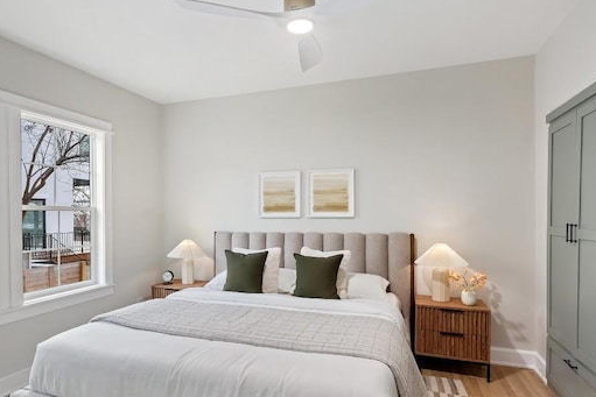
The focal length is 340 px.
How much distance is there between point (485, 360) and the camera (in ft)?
9.06

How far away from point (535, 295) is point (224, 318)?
2745 millimetres

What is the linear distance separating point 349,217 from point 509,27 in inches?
80.1

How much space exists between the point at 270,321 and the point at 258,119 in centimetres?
251

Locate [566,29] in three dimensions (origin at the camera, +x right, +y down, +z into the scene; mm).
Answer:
(1956, -1227, 2602)

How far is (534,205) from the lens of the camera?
3.12 meters

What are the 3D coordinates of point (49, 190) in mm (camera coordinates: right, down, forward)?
(-2300, -70, 3174)

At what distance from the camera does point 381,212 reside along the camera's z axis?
3501mm

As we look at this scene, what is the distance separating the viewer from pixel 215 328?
2054mm

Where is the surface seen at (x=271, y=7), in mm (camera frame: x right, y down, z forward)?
(-181, -1278, 2384)

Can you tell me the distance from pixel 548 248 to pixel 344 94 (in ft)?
7.60

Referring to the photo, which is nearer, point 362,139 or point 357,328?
point 357,328

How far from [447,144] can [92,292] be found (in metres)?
3.78

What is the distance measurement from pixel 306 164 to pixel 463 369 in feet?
8.12

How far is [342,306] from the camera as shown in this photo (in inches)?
99.6

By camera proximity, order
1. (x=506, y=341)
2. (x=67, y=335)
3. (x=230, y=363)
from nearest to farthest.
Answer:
(x=230, y=363)
(x=67, y=335)
(x=506, y=341)

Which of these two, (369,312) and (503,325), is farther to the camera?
(503,325)

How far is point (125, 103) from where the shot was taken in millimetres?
3874

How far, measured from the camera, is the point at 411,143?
11.3 ft

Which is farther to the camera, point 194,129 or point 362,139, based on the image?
point 194,129

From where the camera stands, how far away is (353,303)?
261 cm

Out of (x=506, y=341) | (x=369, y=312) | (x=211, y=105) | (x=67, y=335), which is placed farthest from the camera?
(x=211, y=105)

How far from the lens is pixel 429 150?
3.40 m
